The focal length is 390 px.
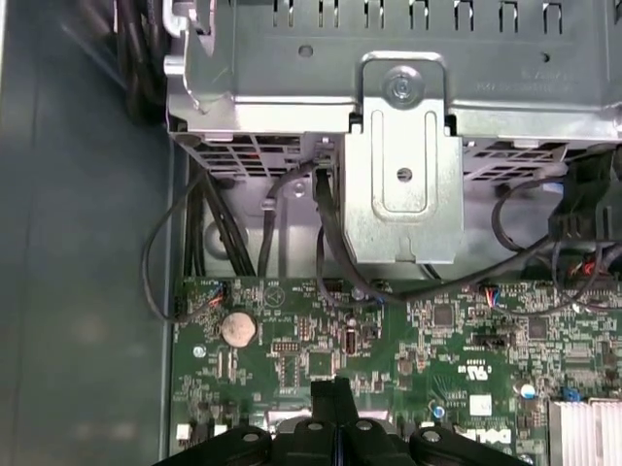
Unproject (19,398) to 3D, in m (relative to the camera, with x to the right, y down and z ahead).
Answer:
(-0.084, 0.047, 0.111)

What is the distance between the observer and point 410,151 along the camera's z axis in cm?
15.6

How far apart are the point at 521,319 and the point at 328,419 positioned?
0.17m

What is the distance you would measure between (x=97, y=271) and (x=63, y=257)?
2.3 cm

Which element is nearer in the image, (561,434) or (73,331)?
(73,331)

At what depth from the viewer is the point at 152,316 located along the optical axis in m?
0.21

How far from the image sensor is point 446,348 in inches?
9.13

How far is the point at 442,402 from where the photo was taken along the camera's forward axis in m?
0.23

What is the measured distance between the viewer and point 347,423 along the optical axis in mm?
110

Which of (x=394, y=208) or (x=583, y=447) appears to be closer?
(x=394, y=208)

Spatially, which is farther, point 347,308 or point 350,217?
point 347,308

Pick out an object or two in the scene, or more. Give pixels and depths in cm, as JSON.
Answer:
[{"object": "round silver coin battery", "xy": [238, 329], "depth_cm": 22.5}, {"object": "grey metal cage", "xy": [403, 185], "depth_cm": 15.5}, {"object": "green board", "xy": [389, 350], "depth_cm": 23.1}]

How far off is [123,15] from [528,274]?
0.832 feet

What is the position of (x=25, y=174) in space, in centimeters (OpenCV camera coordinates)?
(-8.4, -1.9, 11.3)

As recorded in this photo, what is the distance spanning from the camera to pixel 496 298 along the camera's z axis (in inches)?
8.49

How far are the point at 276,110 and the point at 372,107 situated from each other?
0.130 feet

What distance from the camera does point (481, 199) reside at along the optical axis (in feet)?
0.83

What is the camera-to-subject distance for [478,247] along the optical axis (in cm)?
24.9
